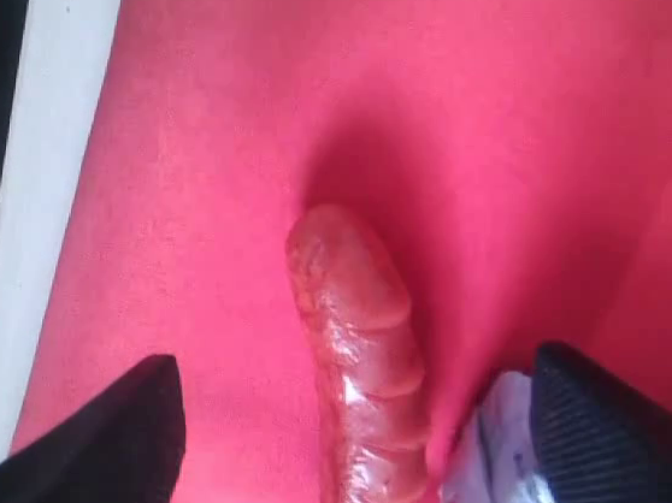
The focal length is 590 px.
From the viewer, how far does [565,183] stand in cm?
14.4

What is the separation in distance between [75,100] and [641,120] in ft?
0.460

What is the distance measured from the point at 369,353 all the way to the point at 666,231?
78 millimetres

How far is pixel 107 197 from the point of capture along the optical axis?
0.524 ft

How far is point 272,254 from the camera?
15.8 cm

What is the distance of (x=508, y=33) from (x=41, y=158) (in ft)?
0.408

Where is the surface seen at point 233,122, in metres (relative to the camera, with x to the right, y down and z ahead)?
(-0.026, -0.033, 0.149)

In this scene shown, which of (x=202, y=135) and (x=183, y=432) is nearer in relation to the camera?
(x=183, y=432)

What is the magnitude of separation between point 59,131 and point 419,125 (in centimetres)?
9.5

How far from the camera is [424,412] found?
5.93 inches

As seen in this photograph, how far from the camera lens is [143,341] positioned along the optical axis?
17.2 cm

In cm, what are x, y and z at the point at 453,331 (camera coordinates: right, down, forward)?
(3.2, 2.1, 16.0)

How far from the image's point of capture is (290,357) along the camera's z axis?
168mm

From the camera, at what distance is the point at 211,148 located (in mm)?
152

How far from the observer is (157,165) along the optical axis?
0.155 metres

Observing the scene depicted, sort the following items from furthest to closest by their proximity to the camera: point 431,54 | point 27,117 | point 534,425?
point 27,117 > point 431,54 > point 534,425

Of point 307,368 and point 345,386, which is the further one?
point 307,368

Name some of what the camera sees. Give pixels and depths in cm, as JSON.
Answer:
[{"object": "sausage", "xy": [355, 372], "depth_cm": 13.9}]
